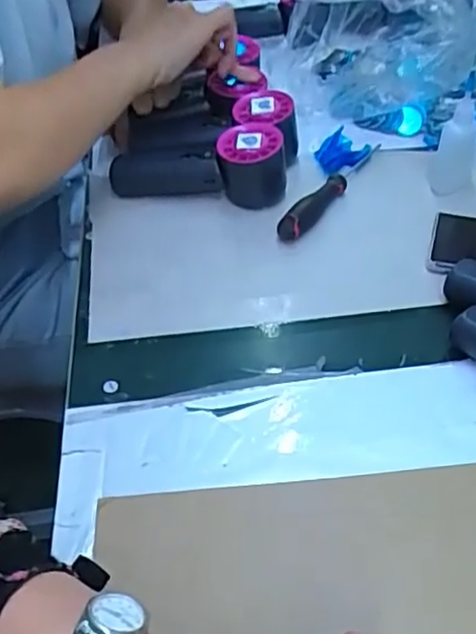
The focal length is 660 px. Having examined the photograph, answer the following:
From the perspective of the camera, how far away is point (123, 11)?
2.775 feet

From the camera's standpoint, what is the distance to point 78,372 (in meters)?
0.49

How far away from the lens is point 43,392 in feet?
2.75

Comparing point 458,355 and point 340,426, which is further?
point 458,355

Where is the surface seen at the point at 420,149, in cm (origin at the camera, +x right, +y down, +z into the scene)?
(18.5, -16.7, 67.7)

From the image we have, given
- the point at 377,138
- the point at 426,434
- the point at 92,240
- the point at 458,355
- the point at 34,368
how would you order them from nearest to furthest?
the point at 426,434 → the point at 458,355 → the point at 92,240 → the point at 377,138 → the point at 34,368

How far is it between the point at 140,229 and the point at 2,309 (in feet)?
0.78

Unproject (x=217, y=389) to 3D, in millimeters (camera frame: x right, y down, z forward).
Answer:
(-14, 53, 479)

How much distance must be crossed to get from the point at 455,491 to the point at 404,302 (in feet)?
0.57

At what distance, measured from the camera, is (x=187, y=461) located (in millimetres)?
436

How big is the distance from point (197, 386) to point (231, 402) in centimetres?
2.9

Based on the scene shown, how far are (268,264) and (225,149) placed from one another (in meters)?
0.11

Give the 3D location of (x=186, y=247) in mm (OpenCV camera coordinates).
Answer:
(-43, -58, 578)

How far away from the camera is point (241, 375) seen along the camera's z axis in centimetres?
48.6

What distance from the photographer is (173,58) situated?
1.944 feet

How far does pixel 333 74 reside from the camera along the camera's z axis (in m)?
0.75

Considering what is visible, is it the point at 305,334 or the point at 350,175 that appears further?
the point at 350,175

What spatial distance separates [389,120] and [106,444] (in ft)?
1.46

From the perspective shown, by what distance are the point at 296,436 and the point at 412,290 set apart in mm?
170

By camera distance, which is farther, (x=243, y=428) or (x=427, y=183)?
(x=427, y=183)

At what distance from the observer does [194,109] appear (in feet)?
2.22

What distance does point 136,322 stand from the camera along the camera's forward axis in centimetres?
52.5

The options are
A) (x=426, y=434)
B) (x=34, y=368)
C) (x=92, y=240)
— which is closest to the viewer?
(x=426, y=434)
